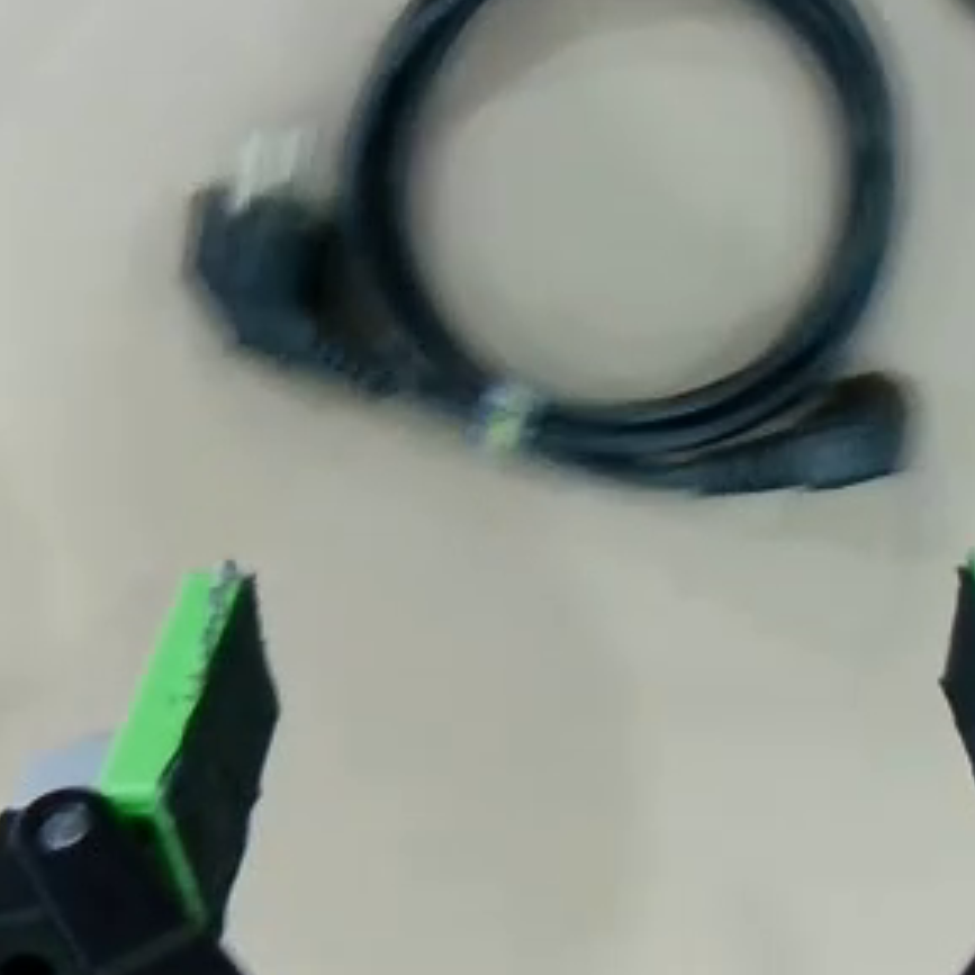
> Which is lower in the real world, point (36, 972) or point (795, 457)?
Point (795, 457).
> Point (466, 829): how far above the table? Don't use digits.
Zero inches.
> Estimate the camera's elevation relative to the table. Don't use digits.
Twelve inches.
